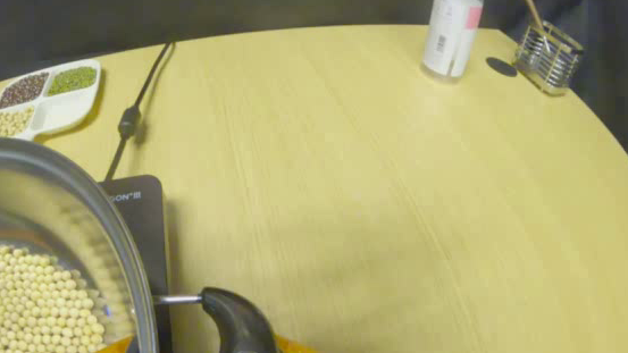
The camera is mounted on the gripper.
Prompt: Which is at less depth: the spot at <167, 159> or the spot at <290, 266>?
Response: The spot at <290, 266>.

Prompt: So how far away from us is the spot at <128, 93> in this picture?
Response: 38.6 cm.

Prompt: what depth is the spot at <11, 9> at
Response: 31.3 cm.

Prompt: Determine whether the spot at <236, 18> is located at a distance greater than 100 cm from the camera.
Response: No.

Prompt: How far apart, point to point, are the spot at <290, 266> and the spot at <26, 338>?
Response: 18.9 cm.

